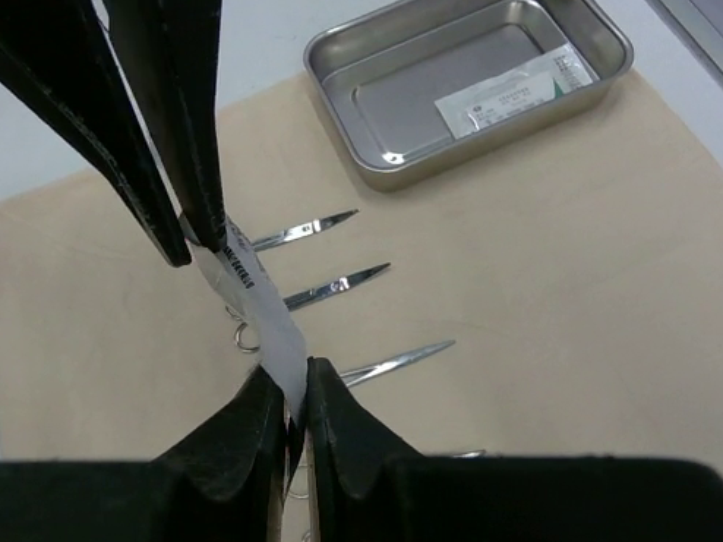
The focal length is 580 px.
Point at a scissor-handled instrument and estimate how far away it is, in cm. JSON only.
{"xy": [341, 284], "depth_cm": 45.7}
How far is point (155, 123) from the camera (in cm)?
12.1
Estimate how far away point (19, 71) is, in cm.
9.7
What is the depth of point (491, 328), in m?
0.42
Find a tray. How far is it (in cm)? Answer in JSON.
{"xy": [381, 68], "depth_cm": 53.0}
